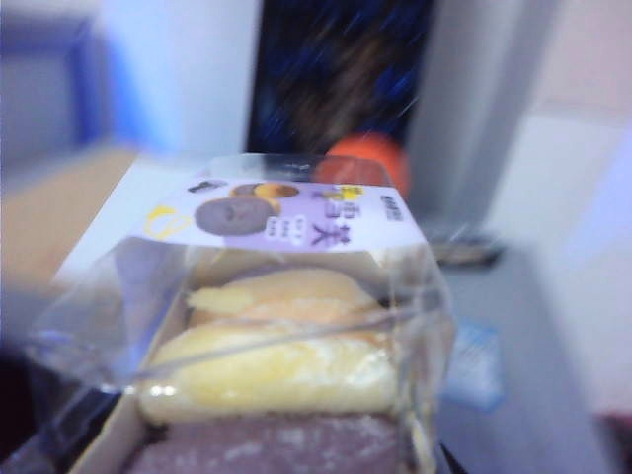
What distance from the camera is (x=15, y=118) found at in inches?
22.80

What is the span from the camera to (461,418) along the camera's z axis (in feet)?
0.706

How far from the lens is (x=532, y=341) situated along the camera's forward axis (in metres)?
0.281

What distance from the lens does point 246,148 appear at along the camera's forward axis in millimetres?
613

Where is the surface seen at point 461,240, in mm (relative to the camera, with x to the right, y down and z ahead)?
(115, 4, 371)

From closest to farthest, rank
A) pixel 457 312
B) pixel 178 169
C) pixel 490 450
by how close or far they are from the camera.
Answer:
pixel 490 450, pixel 457 312, pixel 178 169

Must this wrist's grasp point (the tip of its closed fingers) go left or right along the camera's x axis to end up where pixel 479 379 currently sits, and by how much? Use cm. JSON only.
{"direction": "right", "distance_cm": 9.3}

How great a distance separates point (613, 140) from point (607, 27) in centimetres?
11.9

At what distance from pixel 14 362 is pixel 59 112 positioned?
570mm

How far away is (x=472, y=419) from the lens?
216mm

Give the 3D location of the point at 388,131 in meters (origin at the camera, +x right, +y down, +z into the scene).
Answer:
(0.088, -0.136, 0.591)

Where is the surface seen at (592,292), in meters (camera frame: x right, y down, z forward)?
(0.346, 0.074, 0.578)

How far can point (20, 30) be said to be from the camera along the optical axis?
0.550 m

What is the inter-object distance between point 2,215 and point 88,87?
476mm

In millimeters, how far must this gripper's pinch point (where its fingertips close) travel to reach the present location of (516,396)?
184

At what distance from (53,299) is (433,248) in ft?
0.833

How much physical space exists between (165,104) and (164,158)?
0.363 m

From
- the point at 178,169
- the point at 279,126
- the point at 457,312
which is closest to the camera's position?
the point at 457,312

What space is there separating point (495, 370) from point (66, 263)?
0.831 feet

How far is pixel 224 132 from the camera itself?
766 millimetres

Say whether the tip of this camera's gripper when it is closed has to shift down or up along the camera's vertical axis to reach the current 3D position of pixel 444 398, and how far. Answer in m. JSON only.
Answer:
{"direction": "down", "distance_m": 0.044}

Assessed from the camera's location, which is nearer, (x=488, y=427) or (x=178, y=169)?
(x=488, y=427)

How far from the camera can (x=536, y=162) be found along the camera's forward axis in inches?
20.34

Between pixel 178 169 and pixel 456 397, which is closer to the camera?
pixel 456 397

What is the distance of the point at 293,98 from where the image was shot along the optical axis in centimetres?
60.1

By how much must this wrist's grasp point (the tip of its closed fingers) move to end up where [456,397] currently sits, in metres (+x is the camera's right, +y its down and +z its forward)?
(0.077, 0.044, 0.131)
